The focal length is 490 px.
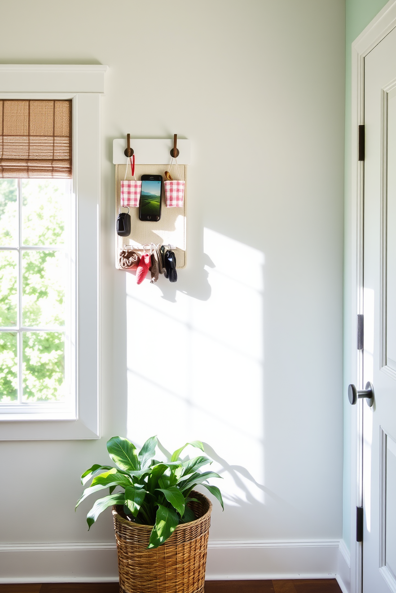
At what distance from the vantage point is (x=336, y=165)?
7.07 feet

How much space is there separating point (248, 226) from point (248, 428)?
2.95 ft

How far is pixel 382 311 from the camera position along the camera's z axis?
1786 mm

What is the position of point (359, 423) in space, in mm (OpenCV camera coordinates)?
(644, 505, 1986)

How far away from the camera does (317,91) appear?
2.13m

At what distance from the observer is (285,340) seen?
2.20m

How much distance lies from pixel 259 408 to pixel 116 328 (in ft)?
2.39

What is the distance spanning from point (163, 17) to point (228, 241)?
1.01 m

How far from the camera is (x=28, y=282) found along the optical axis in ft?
7.36

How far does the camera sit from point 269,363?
7.25 ft

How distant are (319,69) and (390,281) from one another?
103 cm

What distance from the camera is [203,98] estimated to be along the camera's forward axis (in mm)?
2123

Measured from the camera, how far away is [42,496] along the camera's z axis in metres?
2.20

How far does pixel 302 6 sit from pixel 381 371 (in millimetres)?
1563

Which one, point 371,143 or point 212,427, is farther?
point 212,427

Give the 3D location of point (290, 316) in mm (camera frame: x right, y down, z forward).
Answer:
(410, 88, 2200)

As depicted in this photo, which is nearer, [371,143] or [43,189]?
[371,143]

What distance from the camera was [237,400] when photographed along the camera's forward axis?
87.1 inches

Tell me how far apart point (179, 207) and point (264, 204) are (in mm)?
372

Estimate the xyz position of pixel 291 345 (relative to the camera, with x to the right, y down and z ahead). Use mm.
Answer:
(414, 216, 2208)
